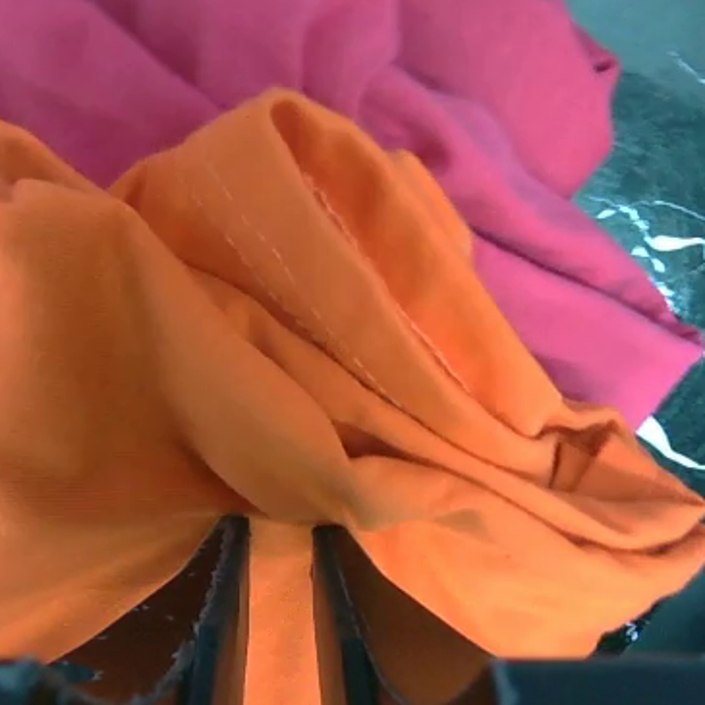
the orange cloth located at [45, 373] L-R distance from jaws (cm): 4 left
the orange cloth located at [45, 373] distance from viewpoint (cm): 13
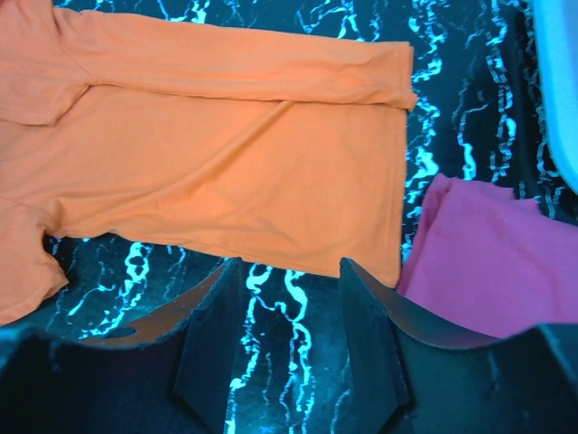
the orange cloth located at [251, 145] L-R distance from jaws (cm): 5 left
the orange cloth located at [251, 145] distance from viewpoint (cm): 42
